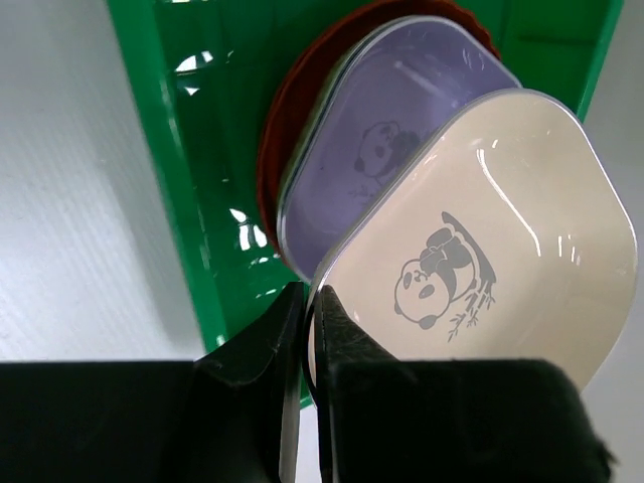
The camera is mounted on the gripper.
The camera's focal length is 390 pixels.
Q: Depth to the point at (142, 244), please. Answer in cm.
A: 20.5cm
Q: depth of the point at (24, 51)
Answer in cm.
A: 14.7cm
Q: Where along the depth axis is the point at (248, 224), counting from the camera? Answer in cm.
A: 22.6cm
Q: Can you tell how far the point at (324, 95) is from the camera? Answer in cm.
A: 16.4cm
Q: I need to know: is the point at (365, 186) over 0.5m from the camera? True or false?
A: false
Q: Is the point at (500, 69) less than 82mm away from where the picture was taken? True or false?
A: false
